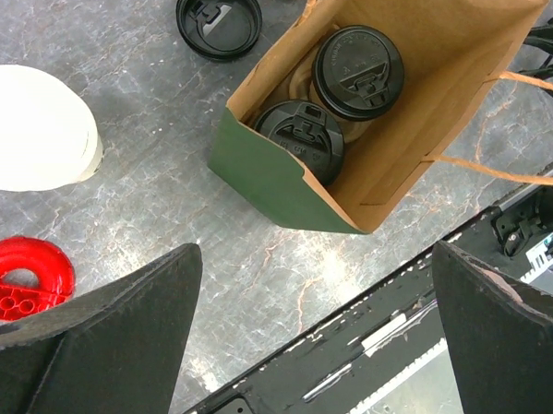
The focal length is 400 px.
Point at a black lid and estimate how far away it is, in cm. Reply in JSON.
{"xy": [217, 8], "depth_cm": 44.9}
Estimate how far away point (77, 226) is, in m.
0.416
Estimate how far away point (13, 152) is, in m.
0.277
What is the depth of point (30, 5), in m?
0.407
